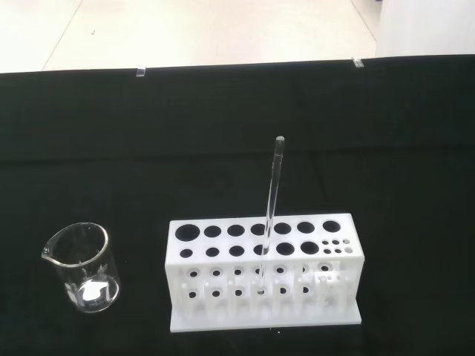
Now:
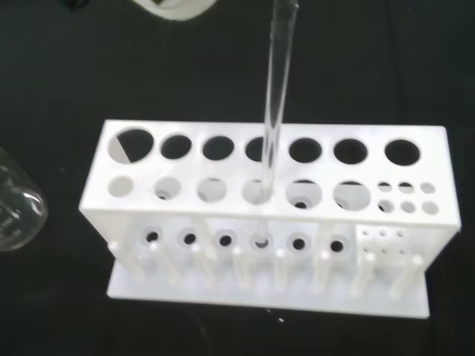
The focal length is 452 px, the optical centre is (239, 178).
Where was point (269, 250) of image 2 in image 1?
[266, 294]
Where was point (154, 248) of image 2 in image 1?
[205, 286]
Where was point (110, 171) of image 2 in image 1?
[179, 246]
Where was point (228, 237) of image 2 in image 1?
[240, 291]
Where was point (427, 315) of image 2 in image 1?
[360, 320]
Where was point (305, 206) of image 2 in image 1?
[283, 270]
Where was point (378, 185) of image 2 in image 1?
[322, 242]
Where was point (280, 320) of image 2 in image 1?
[278, 332]
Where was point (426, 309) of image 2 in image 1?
[359, 317]
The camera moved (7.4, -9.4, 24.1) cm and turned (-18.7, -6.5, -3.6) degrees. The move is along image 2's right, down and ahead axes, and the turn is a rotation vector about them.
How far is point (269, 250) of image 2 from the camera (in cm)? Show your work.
Match in image 1: (266, 294)
Lens distortion: small
With the camera's turn undone = (266, 294) rotated by (18.7, 6.5, 3.6) degrees = (314, 147)
Parallax in y = 147 - 250 = -103 px
Pixels from centre = 147 - 178 = -31 px
Depth = (focal length · move down - pixels from centre · move ahead) / parallax = (452 · (-9.4) - (-31) · 24.1) / (-103) = (-4248.8 - (-747.1)) / (-103) = -3501.7 / (-103) = 34.0 cm
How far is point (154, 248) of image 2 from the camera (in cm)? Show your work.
Match in image 1: (205, 286)
Lens distortion: small
With the camera's turn undone = (205, 286) rotated by (18.7, 6.5, 3.6) degrees = (255, 136)
Parallax in y = 136 - 248 = -112 px
Pixels from centre = 136 - 178 = -42 px
Depth = (focal length · move down - pixels from centre · move ahead) / parallax = (452 · (-9.4) - (-42) · 24.1) / (-112) = (-4248.8 - (-1012.2)) / (-112) = -3236.6 / (-112) = 28.9 cm
